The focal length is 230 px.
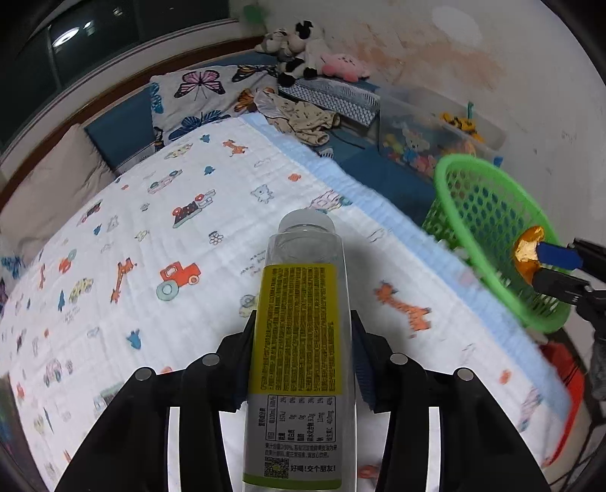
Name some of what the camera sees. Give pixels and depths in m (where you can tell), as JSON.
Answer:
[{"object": "clear plastic bottle", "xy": [303, 341]}, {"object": "printed bedsheet", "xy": [159, 235], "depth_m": 0.207}]

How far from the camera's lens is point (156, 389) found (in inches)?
2.41

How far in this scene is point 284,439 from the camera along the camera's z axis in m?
0.062

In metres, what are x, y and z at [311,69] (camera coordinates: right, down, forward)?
(0.042, -0.842, 0.790)

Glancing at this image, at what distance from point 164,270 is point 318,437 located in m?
0.183

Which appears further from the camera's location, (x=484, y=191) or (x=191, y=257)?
(x=484, y=191)

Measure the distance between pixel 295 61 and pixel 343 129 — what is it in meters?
0.444

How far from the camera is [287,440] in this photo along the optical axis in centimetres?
6.2

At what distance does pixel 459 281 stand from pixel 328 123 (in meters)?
0.872

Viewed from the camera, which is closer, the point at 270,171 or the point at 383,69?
the point at 270,171

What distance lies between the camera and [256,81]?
0.802 meters

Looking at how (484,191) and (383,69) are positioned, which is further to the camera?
(383,69)

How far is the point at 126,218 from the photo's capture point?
22.5 cm

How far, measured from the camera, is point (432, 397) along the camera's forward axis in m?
0.063

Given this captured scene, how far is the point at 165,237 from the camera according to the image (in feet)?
0.671

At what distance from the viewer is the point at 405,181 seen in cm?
67.9

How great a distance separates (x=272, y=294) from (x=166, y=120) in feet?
3.187

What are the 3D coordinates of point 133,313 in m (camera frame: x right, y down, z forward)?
(-0.147, 0.049, 0.160)
